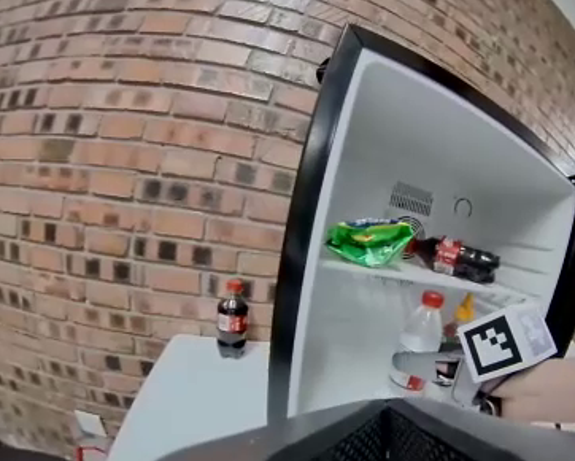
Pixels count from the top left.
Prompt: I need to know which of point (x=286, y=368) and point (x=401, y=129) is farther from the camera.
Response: Point (x=401, y=129).

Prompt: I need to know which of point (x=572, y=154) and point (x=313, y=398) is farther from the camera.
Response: Point (x=572, y=154).

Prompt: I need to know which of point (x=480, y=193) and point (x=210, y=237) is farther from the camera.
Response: Point (x=210, y=237).

